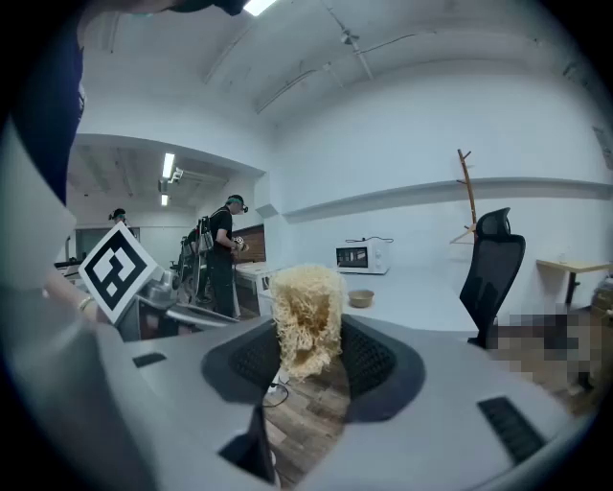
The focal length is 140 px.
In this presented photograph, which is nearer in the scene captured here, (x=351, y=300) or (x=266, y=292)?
(x=351, y=300)

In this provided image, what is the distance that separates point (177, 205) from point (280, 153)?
4.94 meters

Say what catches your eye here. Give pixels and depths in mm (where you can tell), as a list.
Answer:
- bowl (361, 298)
- scrubber (306, 317): 96 mm

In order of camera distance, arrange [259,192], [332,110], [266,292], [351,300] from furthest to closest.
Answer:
[259,192] → [332,110] → [266,292] → [351,300]

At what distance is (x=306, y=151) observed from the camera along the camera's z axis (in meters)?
1.76

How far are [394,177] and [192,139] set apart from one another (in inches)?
86.48

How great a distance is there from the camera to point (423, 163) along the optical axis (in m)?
1.00

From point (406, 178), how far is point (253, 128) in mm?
2181

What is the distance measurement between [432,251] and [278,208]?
1.92m

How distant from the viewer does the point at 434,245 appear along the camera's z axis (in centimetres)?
110.2

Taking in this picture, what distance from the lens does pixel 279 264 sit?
2.03 meters

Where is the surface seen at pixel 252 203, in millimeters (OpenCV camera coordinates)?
(-1101, -781, 2602)

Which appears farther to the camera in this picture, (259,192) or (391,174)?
(259,192)

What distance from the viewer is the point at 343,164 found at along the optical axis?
4.851 ft

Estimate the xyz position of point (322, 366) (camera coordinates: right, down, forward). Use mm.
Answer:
(9, 90, 88)

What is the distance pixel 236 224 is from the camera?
2.96 meters

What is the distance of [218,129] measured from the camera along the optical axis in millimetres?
1375

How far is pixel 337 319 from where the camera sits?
9.6 cm
